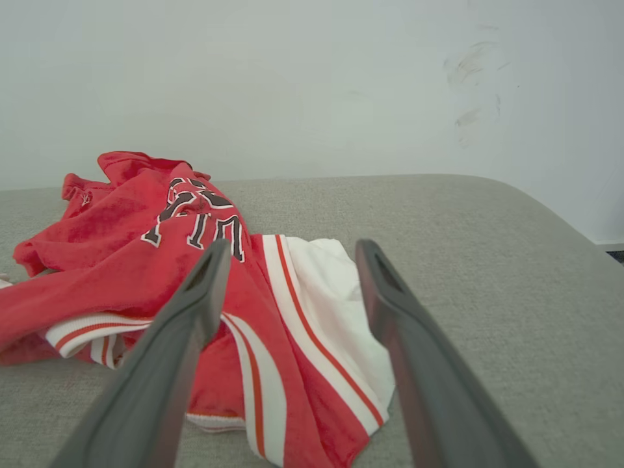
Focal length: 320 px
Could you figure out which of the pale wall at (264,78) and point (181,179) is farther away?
I'd go with the pale wall at (264,78).

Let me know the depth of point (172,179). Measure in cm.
The depth is 32.5 centimeters.

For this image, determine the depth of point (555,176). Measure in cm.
Approximately 68.1 centimeters.

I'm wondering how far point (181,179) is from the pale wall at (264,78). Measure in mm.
Approximately 287 millimeters.

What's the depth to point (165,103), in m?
Somewhere near 0.517 meters.

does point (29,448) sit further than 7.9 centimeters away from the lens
yes

